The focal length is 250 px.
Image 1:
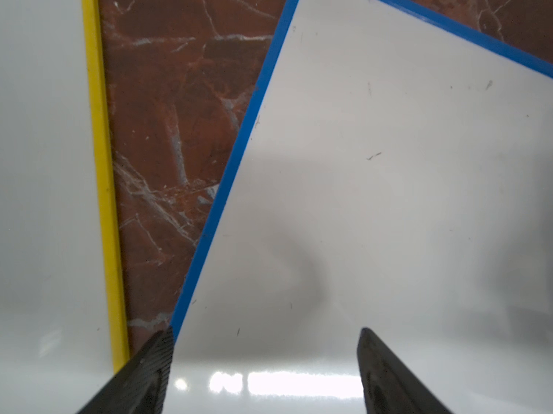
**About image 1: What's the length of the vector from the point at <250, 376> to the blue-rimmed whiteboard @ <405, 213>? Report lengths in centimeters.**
10.6

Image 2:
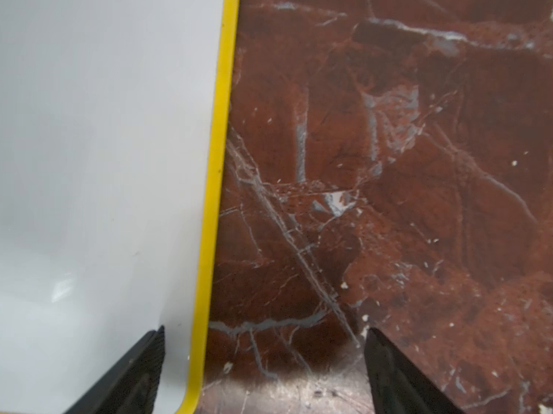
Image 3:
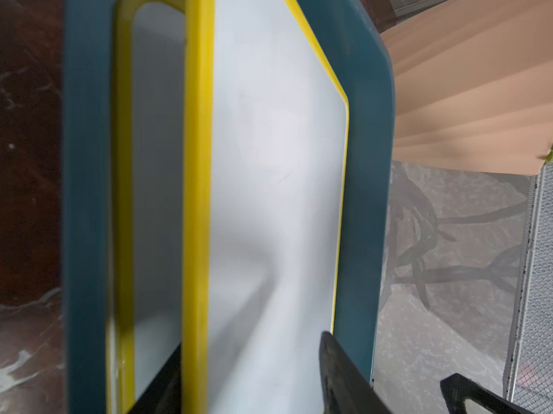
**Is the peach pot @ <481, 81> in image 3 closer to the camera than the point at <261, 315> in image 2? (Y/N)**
N.

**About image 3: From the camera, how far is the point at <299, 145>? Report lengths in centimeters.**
12.5

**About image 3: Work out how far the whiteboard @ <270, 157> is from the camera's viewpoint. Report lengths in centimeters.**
9.9

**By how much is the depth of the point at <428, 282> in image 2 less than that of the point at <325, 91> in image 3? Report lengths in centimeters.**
5.7

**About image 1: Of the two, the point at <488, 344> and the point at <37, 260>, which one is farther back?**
point at <488, 344>

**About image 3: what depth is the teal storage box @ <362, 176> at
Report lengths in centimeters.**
25.7

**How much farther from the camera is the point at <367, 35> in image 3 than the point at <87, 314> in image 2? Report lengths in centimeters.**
7.1

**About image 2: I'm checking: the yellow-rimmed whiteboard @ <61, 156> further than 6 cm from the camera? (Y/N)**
Y.

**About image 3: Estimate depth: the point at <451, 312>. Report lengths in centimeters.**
51.5

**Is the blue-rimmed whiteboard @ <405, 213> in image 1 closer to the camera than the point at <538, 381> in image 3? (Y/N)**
Y.

